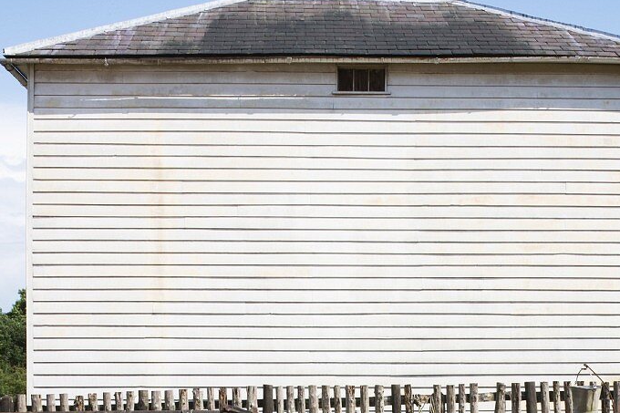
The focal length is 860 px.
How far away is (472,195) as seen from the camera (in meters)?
14.0

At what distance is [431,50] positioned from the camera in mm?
14069

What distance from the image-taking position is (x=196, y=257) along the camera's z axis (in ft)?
46.1

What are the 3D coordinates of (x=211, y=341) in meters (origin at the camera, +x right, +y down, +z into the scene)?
(-1.55, 2.15, 13.87)

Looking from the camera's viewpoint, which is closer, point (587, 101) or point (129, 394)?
point (129, 394)

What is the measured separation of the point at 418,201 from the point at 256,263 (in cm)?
282

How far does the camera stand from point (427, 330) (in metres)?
13.8

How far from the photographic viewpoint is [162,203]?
14.1 m

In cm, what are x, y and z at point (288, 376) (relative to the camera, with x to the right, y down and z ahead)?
(-34, 271, 1376)

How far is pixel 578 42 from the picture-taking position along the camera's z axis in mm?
14412

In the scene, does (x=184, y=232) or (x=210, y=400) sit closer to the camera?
(x=210, y=400)

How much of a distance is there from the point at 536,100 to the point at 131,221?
22.7ft

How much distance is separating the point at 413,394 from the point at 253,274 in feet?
10.4

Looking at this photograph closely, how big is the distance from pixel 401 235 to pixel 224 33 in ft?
15.4

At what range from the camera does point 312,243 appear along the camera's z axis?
550 inches

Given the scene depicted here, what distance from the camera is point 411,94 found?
46.4 feet

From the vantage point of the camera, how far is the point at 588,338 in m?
13.6

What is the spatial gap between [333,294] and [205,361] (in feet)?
7.51

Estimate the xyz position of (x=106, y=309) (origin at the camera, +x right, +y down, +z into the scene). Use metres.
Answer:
(-3.23, 1.64, 13.95)

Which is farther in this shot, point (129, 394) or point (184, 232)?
point (184, 232)

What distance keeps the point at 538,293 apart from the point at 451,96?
352 cm
